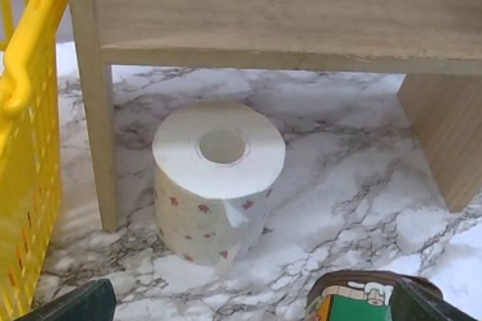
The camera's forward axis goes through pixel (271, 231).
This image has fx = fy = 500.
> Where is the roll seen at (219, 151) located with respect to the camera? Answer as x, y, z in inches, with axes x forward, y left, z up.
[16.9, 1.8, 2.7]
